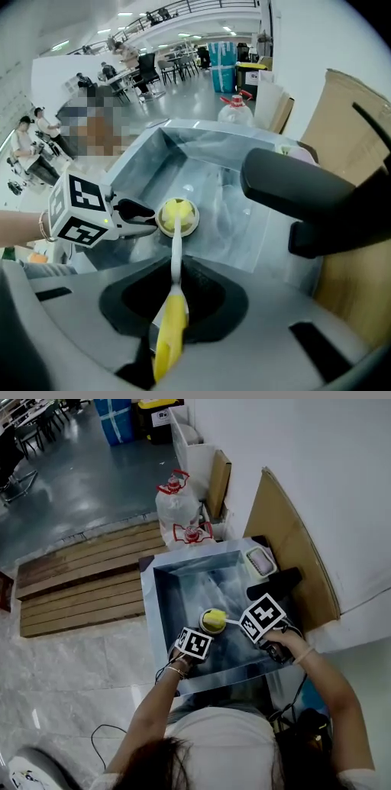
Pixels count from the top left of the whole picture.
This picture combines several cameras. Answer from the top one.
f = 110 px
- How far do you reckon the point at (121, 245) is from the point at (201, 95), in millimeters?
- 2842 mm
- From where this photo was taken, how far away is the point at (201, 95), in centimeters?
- 199.3 cm
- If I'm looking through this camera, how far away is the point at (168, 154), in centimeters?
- 42.8 cm
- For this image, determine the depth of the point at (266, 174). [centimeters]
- 7.0 cm
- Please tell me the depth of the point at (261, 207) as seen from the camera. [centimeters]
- 23.0 cm
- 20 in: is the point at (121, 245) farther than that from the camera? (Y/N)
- N
